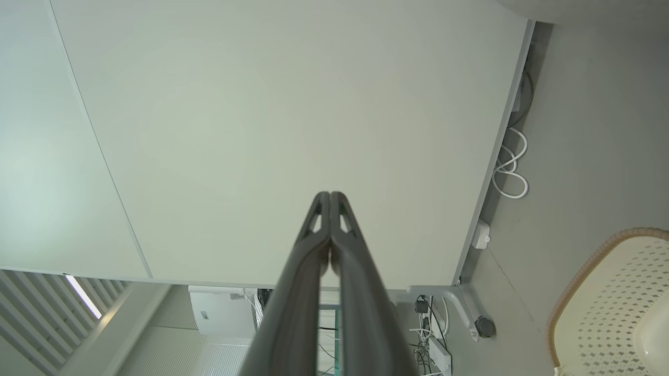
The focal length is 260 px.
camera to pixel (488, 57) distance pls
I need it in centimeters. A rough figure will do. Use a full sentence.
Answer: The range from the camera to pixel (488, 57) is 61 centimeters.
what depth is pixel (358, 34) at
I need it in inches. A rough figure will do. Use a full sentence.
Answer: The distance between the lens and pixel (358, 34) is 23 inches.
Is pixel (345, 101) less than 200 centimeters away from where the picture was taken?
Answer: Yes.
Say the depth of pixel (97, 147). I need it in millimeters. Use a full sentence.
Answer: The range from the camera to pixel (97, 147) is 735 millimeters.
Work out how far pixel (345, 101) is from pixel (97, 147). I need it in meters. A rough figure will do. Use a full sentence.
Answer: The estimated distance from pixel (97, 147) to pixel (345, 101) is 0.74 meters.
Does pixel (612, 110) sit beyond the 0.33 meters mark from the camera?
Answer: Yes.
